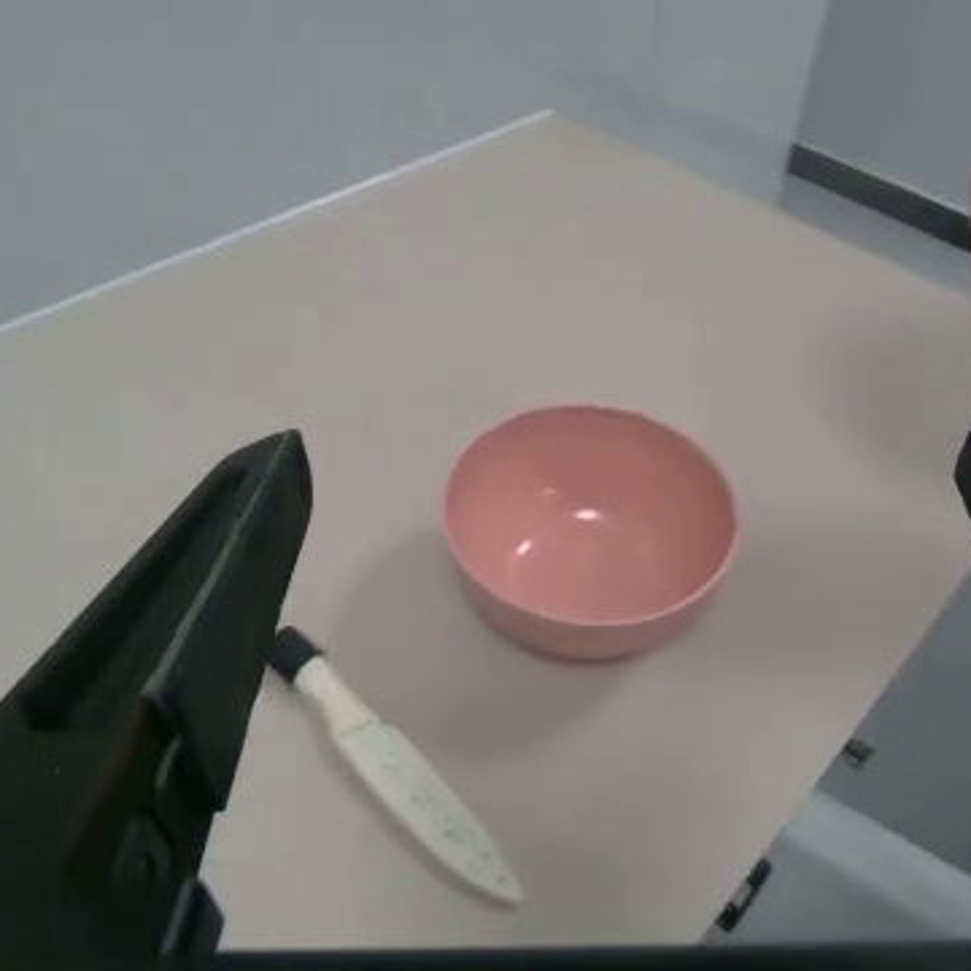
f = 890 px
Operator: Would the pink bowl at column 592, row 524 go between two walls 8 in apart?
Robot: yes
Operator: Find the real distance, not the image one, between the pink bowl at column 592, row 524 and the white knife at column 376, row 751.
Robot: Straight line: 17.5 cm.
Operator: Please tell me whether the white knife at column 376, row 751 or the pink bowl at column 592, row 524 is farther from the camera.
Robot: The farther one is the pink bowl.
